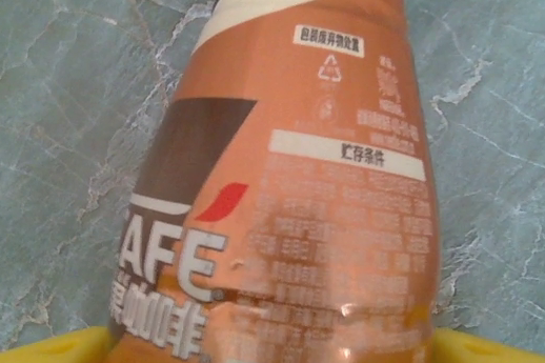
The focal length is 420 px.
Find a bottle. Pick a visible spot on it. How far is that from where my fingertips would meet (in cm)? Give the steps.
Where the fingertips would meet: at (267, 345), depth ≈ 9.4 cm
Bottle: at (273, 294), depth ≈ 5.4 cm
Ahead = object depth - fingertip depth = 5.4 - 9.4 = -4.0 cm
Right of the fingertips ≈ 0.0 cm
Down from the fingertips ≈ -2.1 cm
Distance = √(ahead² + right² + down²) = √((-4.0)² + 0.0² + (-2.1)²) = 4.5 cm
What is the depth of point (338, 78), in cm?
6.1
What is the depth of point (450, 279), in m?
0.103
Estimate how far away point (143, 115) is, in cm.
11.3
